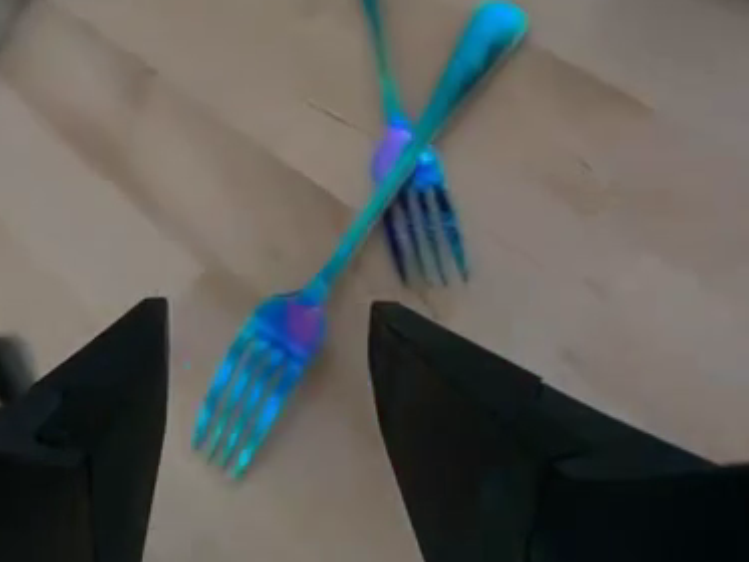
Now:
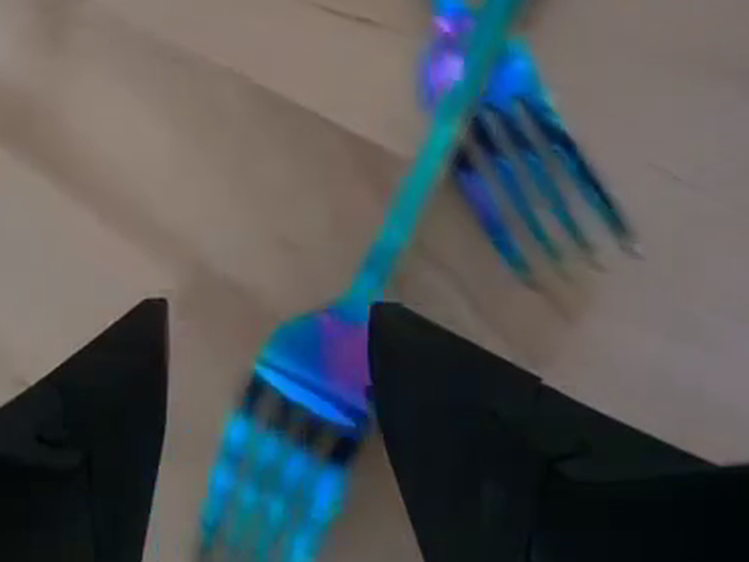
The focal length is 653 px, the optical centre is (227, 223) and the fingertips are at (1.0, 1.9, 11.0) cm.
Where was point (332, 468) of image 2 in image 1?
[275, 397]
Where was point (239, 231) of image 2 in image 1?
[243, 240]
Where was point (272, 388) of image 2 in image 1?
[250, 343]
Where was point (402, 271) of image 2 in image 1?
[341, 277]
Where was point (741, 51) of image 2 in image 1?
[558, 176]
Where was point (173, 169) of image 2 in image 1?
[204, 195]
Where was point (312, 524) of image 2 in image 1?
[256, 436]
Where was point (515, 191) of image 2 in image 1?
[413, 237]
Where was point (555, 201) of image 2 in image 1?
[434, 247]
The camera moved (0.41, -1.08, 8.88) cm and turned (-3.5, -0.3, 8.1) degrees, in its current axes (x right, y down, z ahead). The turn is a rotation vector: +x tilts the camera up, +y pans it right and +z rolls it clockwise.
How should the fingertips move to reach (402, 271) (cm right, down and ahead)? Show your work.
Match in image 1: (341, 277)
Lens distortion: small
Without the rotation = (341, 277) rotated by (3.5, 0.3, -8.1) degrees = (348, 220)
Shift in x = 348 − 402 = -54 px
Pixels from centre = 348 − 227 = 121 px
Depth = (focal length × move right − pixels from centre × move ahead) / shift = (653 × 0.41 − 121 × 8.88) / (-54) = (267.73 − 1074.48) / (-54) = -806.75 / (-54) = 14.9 cm
Right of the camera = (x − centre x) × depth / focal length = (402 − 227) × 14.9 / 653 = 4.0 cm
Down from the camera = (y − centre y) × depth / focal length = (271 − 223) × 14.9 / 653 = 1.1 cm
From the fingertips = (right, down, depth) − fingertips = (4.0, 1.1, 14.9) − (1.0, 1.9, 11.0) = (3.0, -0.8, 3.9) cm
Between the fingers? no
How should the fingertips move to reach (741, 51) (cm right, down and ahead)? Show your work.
Match in image 1: (558, 176)
Lens distortion: small
Without the rotation = (558, 176) rotated by (3.5, 0.3, -8.1) degrees = (552, 89)
Shift in x = 552 − 741 = -189 px
Pixels from centre = 552 − 227 = 325 px
Depth = (focal length × move right − pixels from centre × move ahead) / shift = (653 × 0.41 − 325 × 8.88) / (-189) = (267.73 − 2886) / (-189) = -2618.27 / (-189) = 13.9 cm
Right of the camera ≈ 11.1 cm
Down from the camera ≈ -3.7 cm
From the fingertips = (right, down, depth) − fingertips = (11.1, -3.7, 13.9) − (1.0, 1.9, 11.0) = (10.1, -5.6, 2.9) cm
Between the fingers? no
